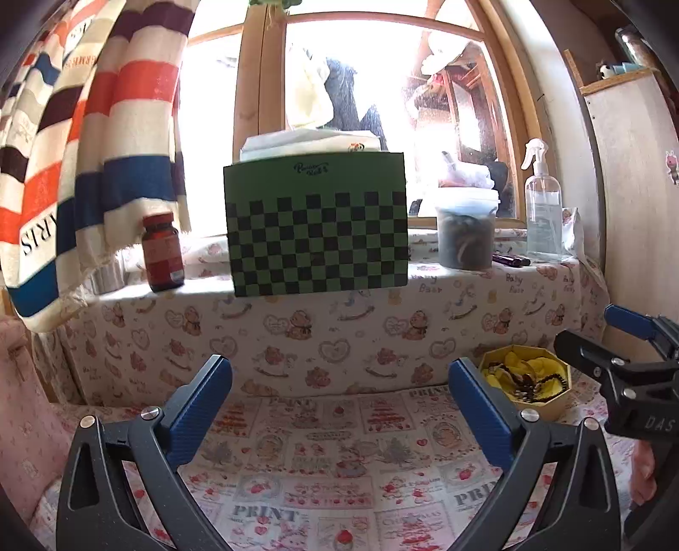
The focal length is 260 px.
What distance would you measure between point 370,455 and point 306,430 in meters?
0.075

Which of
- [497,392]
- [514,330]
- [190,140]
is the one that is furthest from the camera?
[190,140]

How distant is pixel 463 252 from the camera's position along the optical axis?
0.997 ft

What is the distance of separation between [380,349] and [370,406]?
0.070 meters

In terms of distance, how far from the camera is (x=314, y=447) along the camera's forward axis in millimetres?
216

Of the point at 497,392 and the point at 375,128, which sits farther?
the point at 375,128

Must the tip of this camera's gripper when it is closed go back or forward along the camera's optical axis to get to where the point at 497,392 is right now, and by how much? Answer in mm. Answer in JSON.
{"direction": "back", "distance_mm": 57}

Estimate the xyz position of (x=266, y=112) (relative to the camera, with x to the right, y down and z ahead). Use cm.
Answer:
(-12.6, -30.2, 37.6)

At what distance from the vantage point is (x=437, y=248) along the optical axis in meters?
0.383

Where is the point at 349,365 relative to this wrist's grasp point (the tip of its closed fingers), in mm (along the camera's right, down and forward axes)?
(15, 64, 170)

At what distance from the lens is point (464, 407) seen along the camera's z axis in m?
0.085

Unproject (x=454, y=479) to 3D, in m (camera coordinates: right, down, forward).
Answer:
(0.099, 0.167, 0.158)

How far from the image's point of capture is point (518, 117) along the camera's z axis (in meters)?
0.382

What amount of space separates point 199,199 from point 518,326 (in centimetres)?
58.0

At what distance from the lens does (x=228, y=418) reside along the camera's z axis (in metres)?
0.260

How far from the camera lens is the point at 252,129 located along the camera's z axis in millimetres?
380

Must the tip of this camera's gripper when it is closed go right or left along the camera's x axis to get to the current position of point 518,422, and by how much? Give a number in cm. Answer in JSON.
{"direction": "right", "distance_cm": 5.6}

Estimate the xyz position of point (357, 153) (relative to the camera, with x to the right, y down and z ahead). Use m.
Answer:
(0.018, -0.119, 0.218)

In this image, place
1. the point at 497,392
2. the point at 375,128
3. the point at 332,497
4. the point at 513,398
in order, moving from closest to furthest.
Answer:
1. the point at 497,392
2. the point at 332,497
3. the point at 513,398
4. the point at 375,128

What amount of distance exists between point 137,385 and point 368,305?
14.50 inches

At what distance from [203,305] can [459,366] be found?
27.2 centimetres

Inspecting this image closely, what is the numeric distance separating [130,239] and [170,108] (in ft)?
0.603

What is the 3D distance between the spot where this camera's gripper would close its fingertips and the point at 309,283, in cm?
12.6

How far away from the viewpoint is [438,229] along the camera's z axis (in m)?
0.334

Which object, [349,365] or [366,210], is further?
[349,365]

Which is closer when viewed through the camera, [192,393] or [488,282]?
[192,393]

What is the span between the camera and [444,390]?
0.965 ft
